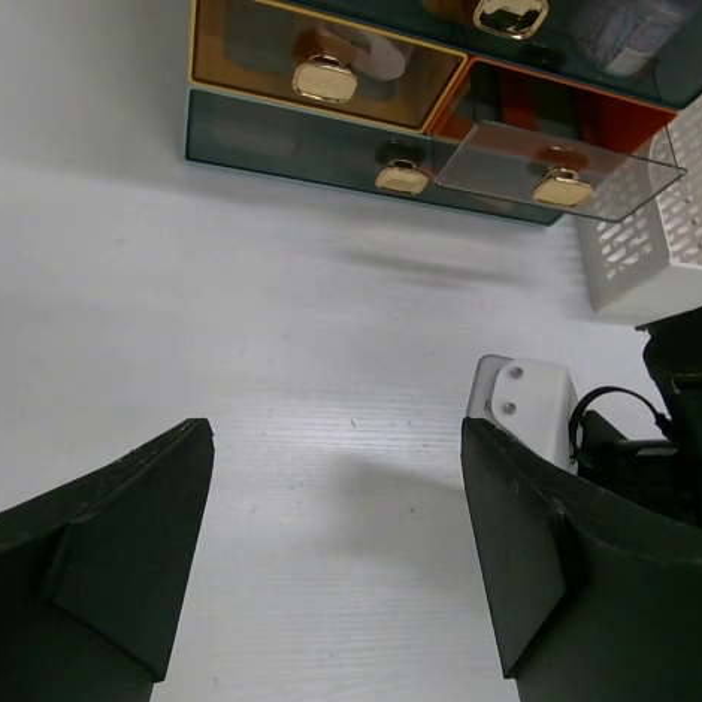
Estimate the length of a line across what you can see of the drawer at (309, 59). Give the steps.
True size ~ 16.2 cm
Edges: (191, 36), (449, 88)
Apparent size = sqrt((449 - 191)**2 + (88 - 36)**2) = 263 px
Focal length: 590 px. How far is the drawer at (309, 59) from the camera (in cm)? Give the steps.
Distance from the camera = focal length * true size / apparent size = 590 * 16.2 / 263 = 36.3 cm
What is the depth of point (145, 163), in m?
0.435
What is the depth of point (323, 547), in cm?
38.3
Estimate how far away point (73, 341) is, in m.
0.377
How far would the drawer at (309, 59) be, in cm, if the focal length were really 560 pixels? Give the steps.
Distance from the camera = focal length * true size / apparent size = 560 * 16.2 / 263 = 34.5 cm
